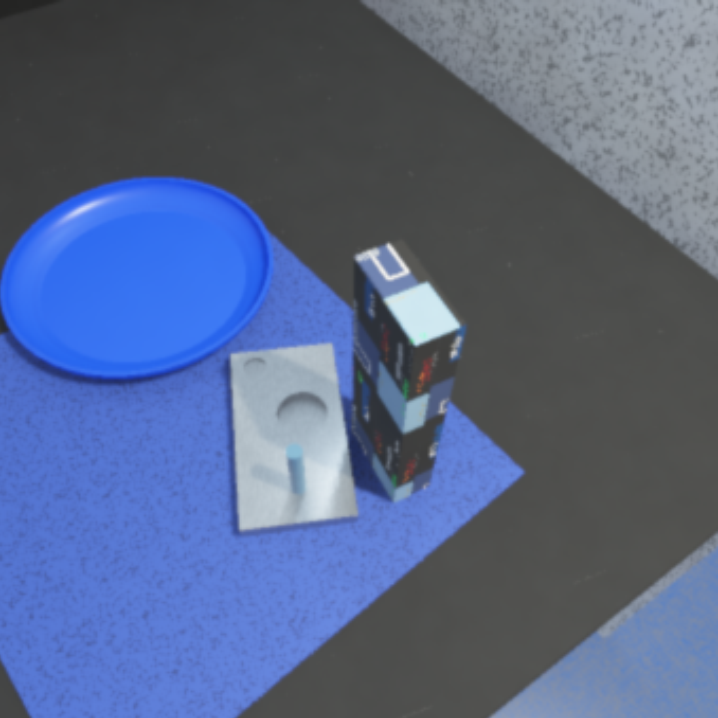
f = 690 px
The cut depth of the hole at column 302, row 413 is 1 cm.
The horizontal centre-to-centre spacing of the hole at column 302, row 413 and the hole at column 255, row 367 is 7 cm.
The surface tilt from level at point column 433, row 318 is 0°.
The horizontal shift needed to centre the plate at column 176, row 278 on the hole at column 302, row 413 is 23 cm.
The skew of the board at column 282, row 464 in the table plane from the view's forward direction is 9°.
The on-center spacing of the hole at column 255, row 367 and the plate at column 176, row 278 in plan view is 17 cm.
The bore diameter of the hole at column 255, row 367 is 2 cm.
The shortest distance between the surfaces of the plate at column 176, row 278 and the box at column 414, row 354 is 14 cm.
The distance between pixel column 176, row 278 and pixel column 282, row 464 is 25 cm.
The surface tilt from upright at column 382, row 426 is 0°.
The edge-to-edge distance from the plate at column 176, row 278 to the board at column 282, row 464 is 1 cm.
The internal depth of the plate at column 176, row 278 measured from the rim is 2 cm.
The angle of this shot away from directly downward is 36°.
